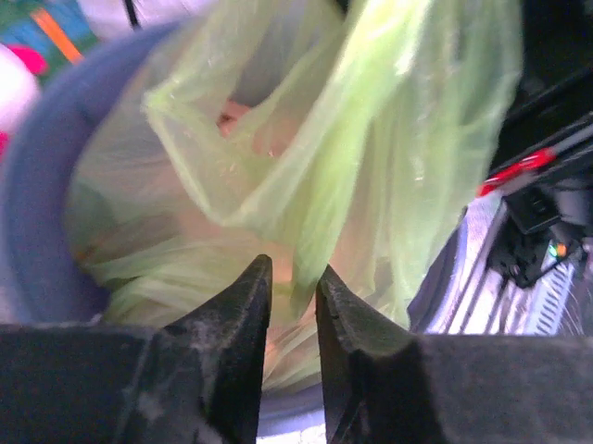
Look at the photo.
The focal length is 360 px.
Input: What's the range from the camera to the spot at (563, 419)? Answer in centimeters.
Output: 3 cm
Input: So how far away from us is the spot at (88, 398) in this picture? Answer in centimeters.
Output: 3 cm
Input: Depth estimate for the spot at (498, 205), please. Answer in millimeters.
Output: 510 mm
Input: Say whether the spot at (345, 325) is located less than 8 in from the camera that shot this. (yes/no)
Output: Yes
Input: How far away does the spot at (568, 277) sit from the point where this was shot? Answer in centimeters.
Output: 50 cm
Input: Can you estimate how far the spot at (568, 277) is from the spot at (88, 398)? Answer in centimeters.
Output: 62 cm
